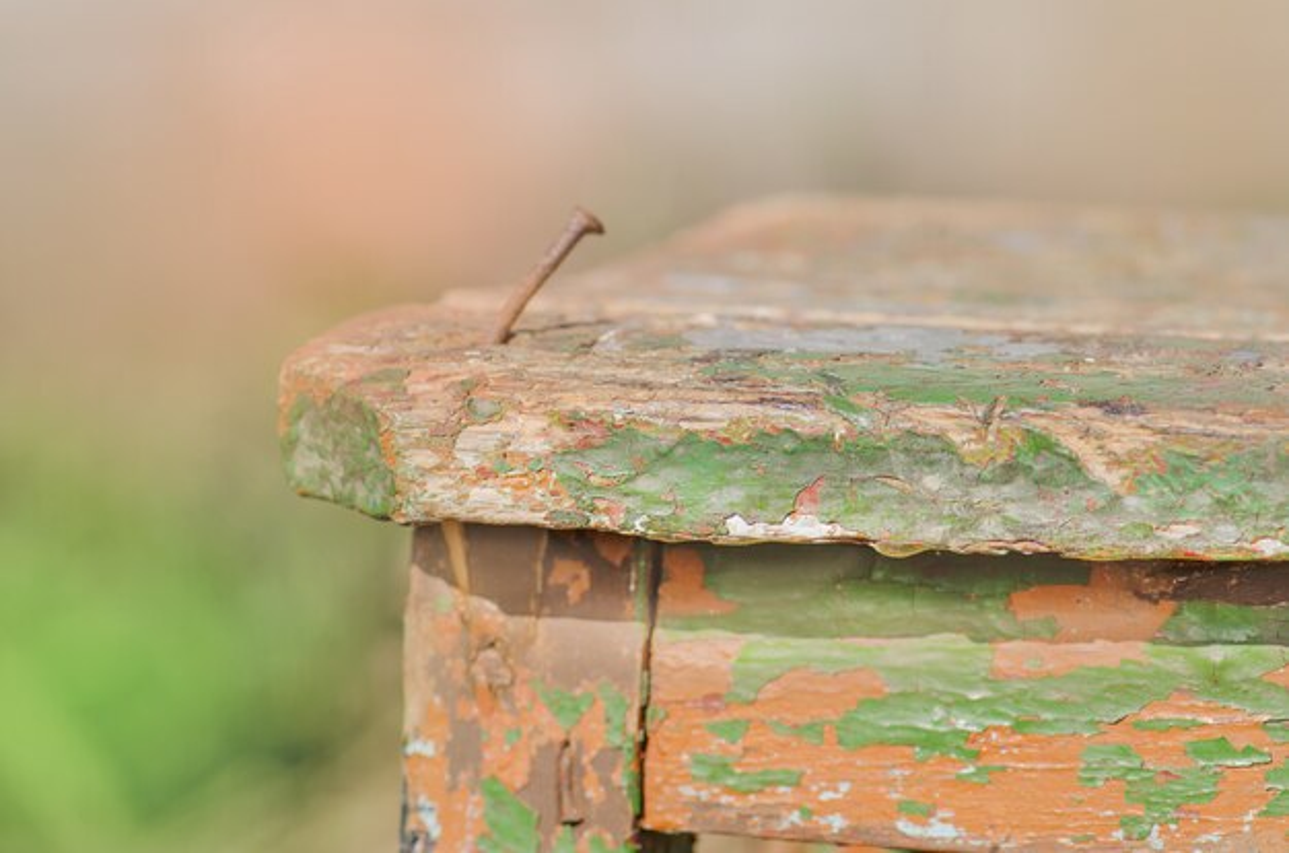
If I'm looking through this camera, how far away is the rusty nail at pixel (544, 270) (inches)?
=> Somewhere near 15.7 inches.
